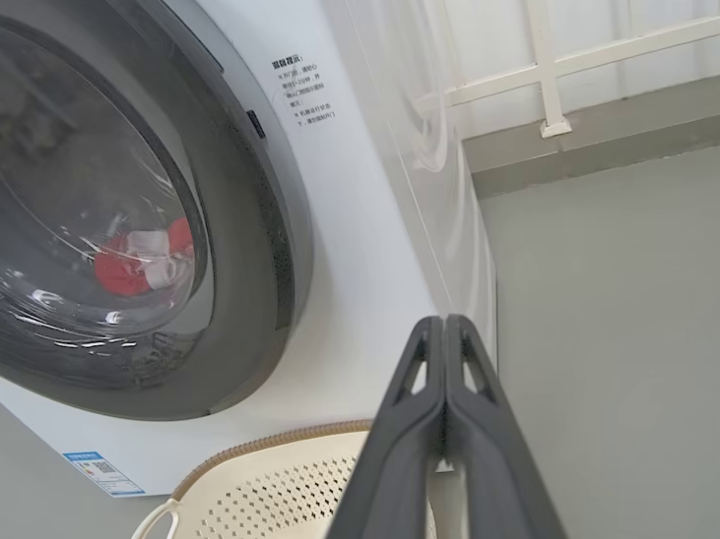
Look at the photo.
What's the straight distance from pixel (264, 90) over to pixel (38, 140)?
A) 0.12 metres B) 0.26 metres C) 0.06 metres D) 0.56 metres

B

Which has the larger depth value, pixel (38, 140) or pixel (564, 238)?
A) pixel (564, 238) B) pixel (38, 140)

A

How much distance separates the camera from the white railing at (687, 31)?
A) 0.47 metres B) 1.02 metres

B

Straight-line distance, pixel (391, 272) to the white railing at (687, 31)?
A) 0.54 metres B) 0.77 metres C) 1.08 metres

C

